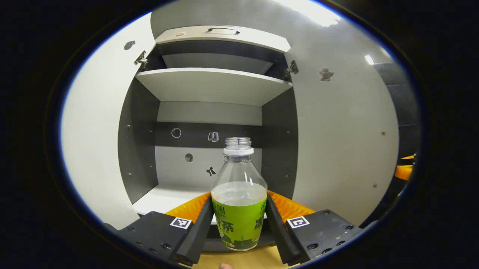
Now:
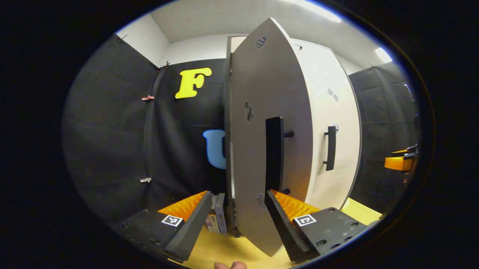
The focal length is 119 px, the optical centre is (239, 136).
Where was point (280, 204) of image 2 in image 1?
on the gripper
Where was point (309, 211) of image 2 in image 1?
on the gripper
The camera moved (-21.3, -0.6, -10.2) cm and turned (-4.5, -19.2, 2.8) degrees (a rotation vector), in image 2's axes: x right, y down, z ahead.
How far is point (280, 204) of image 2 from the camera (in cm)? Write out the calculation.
Same point in image 1: it moves with the camera, so can't triangulate
Estimated depth ≈ 10.1 cm
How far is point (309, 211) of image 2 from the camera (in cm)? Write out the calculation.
Same point in image 1: it moves with the camera, so can't triangulate
Estimated depth ≈ 7.6 cm
